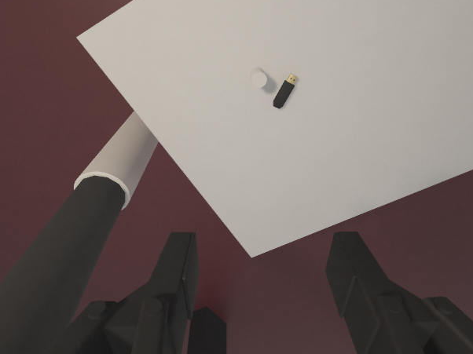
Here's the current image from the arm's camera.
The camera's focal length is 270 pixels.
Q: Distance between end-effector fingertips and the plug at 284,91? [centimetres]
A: approx. 32.8 cm
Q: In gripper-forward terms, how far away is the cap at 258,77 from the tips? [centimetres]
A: approx. 29.8 cm
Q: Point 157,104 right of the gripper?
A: no
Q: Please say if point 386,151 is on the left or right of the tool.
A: right
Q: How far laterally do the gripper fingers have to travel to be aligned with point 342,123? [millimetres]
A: 156 mm to the right
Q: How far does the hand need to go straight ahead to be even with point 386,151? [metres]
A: approx. 0.344 m
